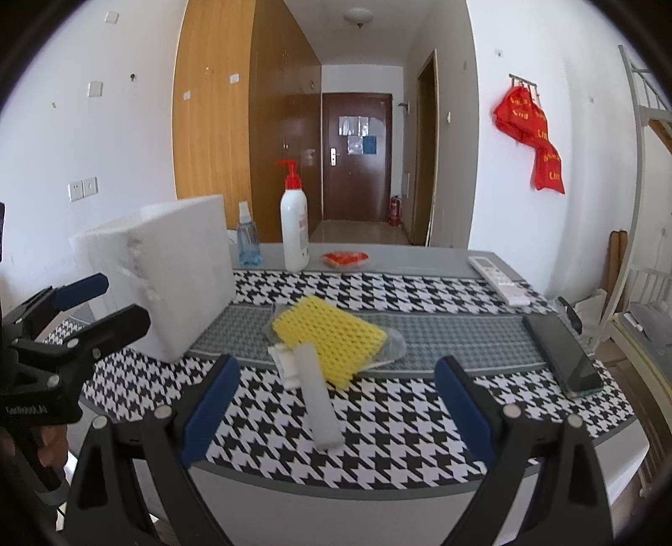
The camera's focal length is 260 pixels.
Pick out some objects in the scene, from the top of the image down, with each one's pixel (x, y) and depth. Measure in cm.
white pump bottle: [293, 205]; 41.3 cm
red fire extinguisher: [395, 214]; 360.8 cm
red snack packet: [340, 259]; 47.0 cm
white foam block: [172, 260]; 23.5 cm
white remote control: [514, 295]; 34.6 cm
yellow sponge cloth: [344, 342]; 25.1 cm
white plastic stick: [324, 424]; 18.5 cm

